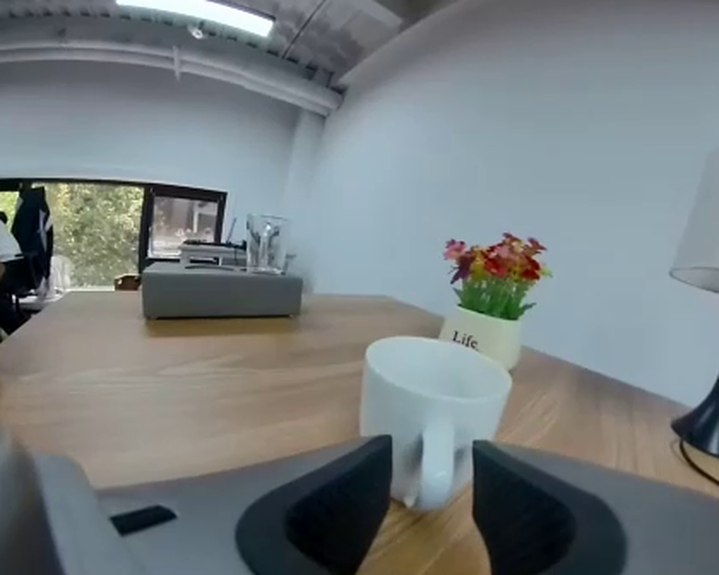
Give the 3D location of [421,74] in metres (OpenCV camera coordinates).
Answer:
(0.362, -1.533, 1.550)

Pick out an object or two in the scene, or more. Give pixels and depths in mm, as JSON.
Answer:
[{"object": "cup", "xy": [432, 382], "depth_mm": 150}]

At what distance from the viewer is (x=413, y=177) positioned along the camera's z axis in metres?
1.534

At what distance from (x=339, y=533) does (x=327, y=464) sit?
0.023 meters

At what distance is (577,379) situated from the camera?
29.7 cm

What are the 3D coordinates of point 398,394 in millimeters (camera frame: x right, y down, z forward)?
(16, 48, 109)

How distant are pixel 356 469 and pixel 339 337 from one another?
316 millimetres

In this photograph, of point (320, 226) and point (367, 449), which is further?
point (320, 226)

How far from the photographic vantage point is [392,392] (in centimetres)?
11.1

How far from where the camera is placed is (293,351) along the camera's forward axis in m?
0.319

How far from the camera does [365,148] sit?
6.805 feet

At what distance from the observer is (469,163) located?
116.5 cm

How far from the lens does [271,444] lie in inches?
6.19

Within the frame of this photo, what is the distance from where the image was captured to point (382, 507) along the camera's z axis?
8.6 centimetres

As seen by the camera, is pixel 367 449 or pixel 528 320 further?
pixel 528 320

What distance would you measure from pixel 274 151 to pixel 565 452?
3.828 meters

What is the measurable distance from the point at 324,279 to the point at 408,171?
1269 millimetres
